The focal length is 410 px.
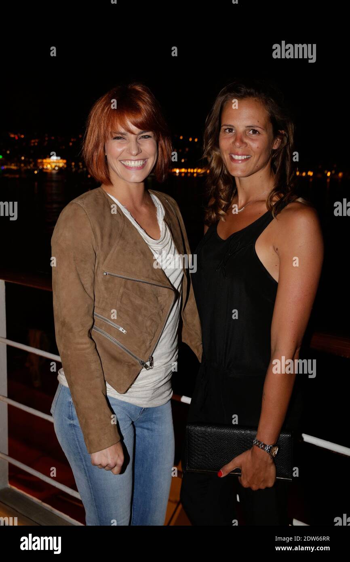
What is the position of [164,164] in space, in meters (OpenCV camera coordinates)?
(-0.05, -0.52, 1.82)

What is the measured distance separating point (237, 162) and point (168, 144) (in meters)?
0.33

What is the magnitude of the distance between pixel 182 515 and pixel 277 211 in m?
2.64

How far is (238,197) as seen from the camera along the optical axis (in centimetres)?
171

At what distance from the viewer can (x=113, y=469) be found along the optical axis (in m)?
1.39

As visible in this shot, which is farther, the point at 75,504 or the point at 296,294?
the point at 75,504

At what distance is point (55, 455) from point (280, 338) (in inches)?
213

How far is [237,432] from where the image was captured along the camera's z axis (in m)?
1.44

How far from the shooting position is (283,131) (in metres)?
1.60

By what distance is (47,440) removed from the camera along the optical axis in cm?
616

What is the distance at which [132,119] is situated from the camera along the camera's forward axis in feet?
4.92

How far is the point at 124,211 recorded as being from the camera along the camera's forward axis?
152 cm

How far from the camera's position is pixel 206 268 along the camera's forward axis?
1.60 meters

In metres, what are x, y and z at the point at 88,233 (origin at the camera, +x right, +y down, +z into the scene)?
(-0.29, -0.16, 1.35)

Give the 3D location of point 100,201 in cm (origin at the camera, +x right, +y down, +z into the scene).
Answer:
(-26, -28, 145)

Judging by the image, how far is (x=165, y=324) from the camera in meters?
1.56

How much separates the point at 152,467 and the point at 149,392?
0.36 m

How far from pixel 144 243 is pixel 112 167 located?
33 cm

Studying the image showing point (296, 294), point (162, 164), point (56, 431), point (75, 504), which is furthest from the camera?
point (75, 504)

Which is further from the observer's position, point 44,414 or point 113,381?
point 44,414

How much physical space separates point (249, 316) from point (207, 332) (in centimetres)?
20

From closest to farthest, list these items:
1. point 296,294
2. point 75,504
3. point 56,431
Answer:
point 296,294 → point 56,431 → point 75,504

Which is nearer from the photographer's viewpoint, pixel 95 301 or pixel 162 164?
pixel 95 301
